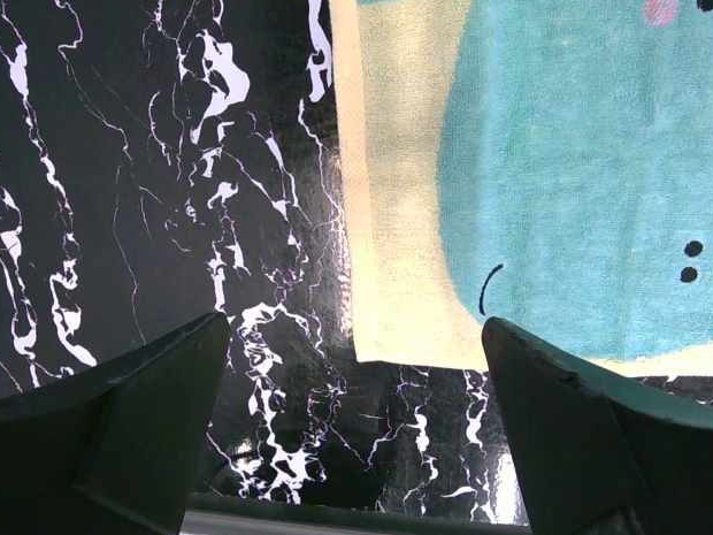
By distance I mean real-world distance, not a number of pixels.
Q1. distance between pixel (503,107) and pixel (45,306)?
A1. 32.0 centimetres

Q2. Tell me the distance from the viewpoint to pixel (503,107).
A2. 22.2 centimetres

Q3. Please tell me the depth of pixel (596,406) as seen from the camera.
A3. 8.1 centimetres

